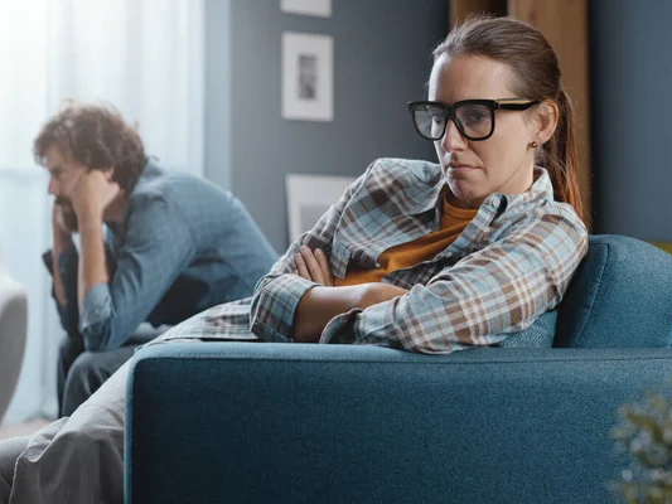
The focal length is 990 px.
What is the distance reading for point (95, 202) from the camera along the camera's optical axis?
3.17 metres

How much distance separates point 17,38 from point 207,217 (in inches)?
75.3

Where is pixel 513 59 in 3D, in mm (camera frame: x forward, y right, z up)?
(1715, 308, 333)

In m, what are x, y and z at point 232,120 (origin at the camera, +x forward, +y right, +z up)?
(4.73, -0.49, 0.63)

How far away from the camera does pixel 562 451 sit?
4.60 ft

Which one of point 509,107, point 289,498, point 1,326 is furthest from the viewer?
point 1,326

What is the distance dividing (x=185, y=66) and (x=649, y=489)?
13.6 feet

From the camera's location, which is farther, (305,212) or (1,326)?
(305,212)

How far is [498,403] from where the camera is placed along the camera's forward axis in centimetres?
137

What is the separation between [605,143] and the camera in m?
4.32

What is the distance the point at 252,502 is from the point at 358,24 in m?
3.96

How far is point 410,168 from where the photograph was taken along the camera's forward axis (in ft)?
6.49

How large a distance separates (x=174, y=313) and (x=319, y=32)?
7.44 ft

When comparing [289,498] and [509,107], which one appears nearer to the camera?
[289,498]

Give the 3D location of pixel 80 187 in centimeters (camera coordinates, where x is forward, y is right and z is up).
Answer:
(320, -83, 21)

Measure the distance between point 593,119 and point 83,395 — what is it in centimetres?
269

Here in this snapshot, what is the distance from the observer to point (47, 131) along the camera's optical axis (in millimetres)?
3243

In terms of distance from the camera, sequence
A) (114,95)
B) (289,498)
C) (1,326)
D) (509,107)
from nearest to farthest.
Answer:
(289,498) < (509,107) < (1,326) < (114,95)

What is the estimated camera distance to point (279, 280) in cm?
173

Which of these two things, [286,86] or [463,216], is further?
[286,86]

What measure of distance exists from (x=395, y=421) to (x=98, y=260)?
1.92 meters

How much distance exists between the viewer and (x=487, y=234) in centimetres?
165

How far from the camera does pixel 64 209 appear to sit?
3362 mm
